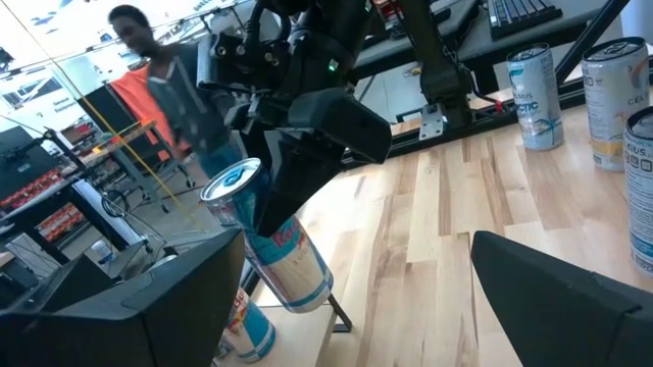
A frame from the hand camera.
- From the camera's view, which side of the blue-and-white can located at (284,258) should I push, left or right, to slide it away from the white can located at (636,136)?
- right
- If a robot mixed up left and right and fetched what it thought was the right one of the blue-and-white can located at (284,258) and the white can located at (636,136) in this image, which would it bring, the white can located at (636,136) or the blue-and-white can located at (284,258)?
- the blue-and-white can
